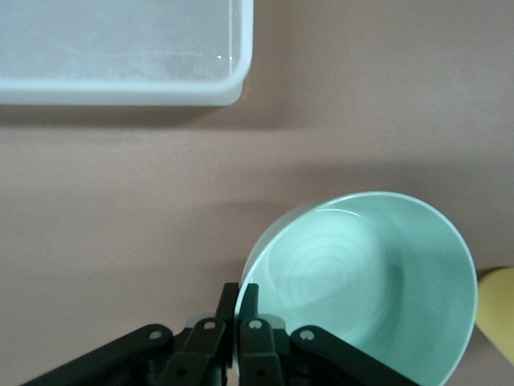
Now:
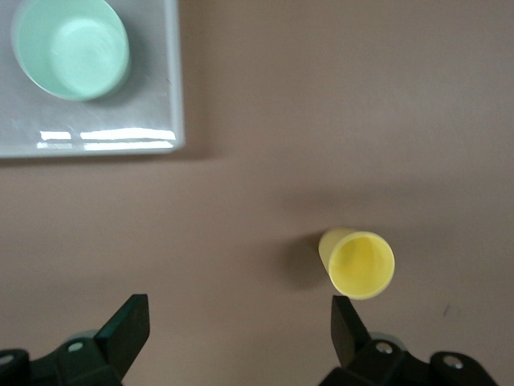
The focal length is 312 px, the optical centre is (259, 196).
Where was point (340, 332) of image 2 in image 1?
on the gripper
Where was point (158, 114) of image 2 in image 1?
[201, 46]
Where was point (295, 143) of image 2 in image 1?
[447, 114]
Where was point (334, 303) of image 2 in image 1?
on the gripper
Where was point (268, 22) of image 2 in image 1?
out of view
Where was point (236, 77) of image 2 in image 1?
out of view
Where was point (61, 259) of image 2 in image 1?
[25, 292]
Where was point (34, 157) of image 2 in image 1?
out of view
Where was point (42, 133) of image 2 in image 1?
out of view
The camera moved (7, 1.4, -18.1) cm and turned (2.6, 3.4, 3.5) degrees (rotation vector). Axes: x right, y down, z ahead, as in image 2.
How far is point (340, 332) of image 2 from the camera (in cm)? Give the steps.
Same point in image 1: it moves with the camera, so can't triangulate
Estimated depth ≈ 13.4 cm
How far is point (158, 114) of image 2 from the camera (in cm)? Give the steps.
Same point in image 1: (201, 46)
Lens distortion: small
Corrected for the turn = (201, 46) rotated by (-2.6, -3.4, -3.5) degrees = (174, 65)
Disparity in y = 65 − 114 = -49 px
Pixels from centre = 65 − 196 = -131 px
Depth = (focal length × move down − pixels from centre × move ahead) ÷ disparity = (312 × 1.4 − (-131) × (-18.1)) ÷ (-49) = (436.8 − 2371.1) ÷ (-49) = -1934.3 ÷ (-49) = 39.5 cm
